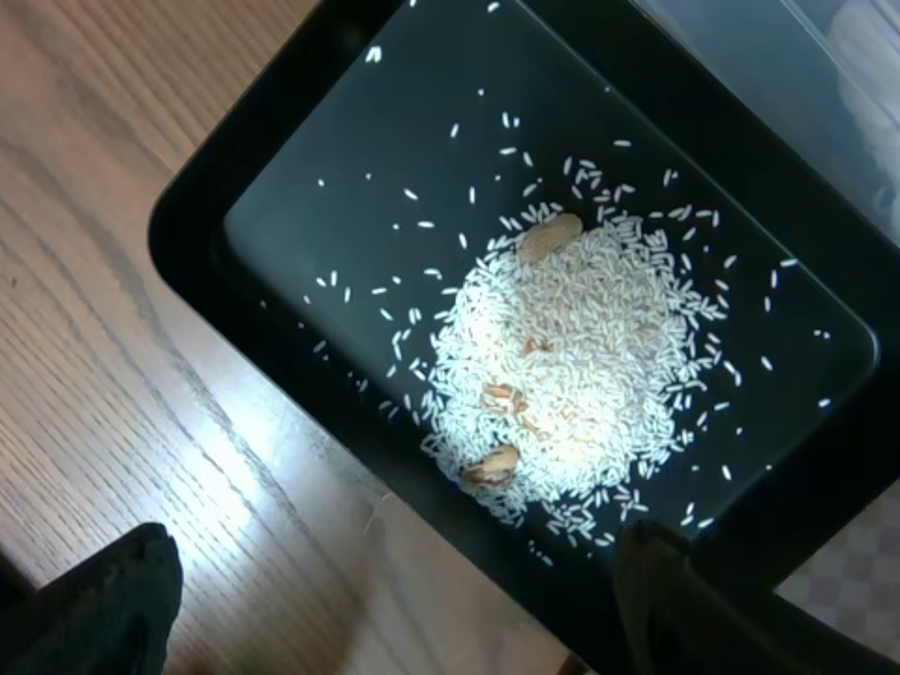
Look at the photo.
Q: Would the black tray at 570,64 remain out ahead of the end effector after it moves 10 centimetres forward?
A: yes
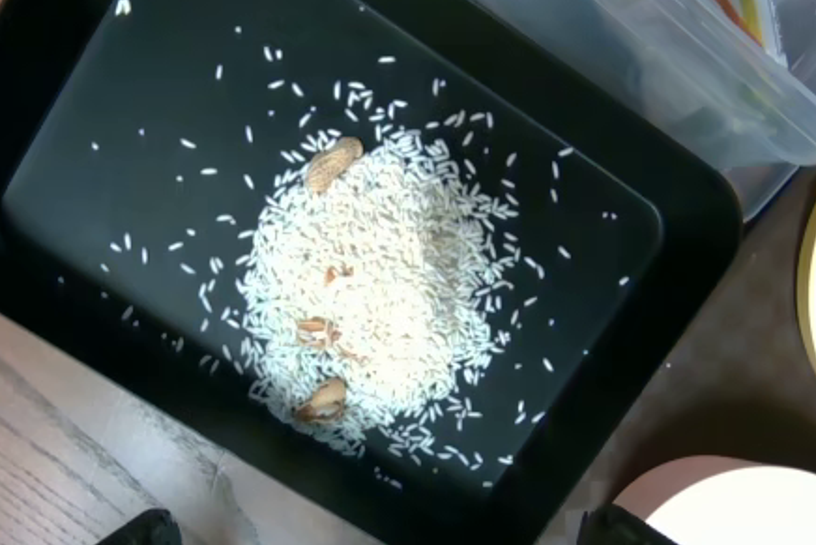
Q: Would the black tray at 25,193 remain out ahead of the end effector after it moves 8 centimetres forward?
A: yes
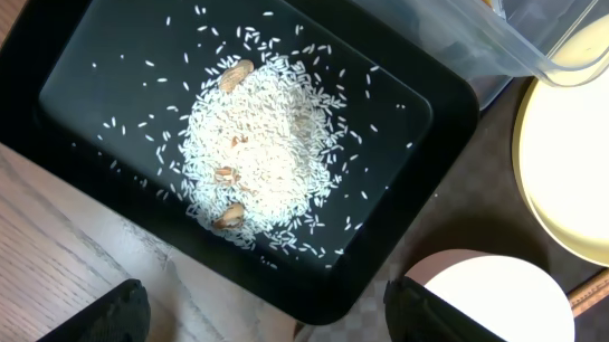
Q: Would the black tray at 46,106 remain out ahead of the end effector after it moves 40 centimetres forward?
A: no
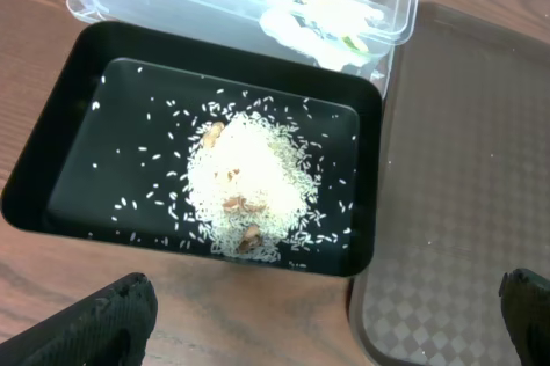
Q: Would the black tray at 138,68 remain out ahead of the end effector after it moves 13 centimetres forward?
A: yes
